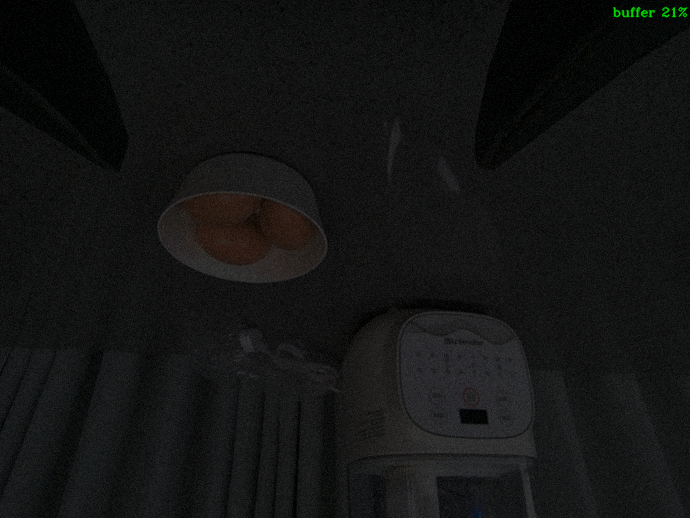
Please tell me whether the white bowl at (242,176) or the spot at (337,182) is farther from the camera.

the spot at (337,182)

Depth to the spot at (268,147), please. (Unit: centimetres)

28.9 cm

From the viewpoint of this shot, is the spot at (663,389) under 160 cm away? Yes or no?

yes

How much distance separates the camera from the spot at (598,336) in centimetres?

60.7 cm

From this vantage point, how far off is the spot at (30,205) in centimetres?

34.8 cm

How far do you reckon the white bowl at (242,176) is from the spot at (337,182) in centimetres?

8.0 cm

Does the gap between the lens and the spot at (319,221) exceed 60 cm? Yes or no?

no

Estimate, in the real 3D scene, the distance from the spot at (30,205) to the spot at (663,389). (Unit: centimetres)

100.1 cm

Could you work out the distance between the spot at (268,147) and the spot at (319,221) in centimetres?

6.0 cm

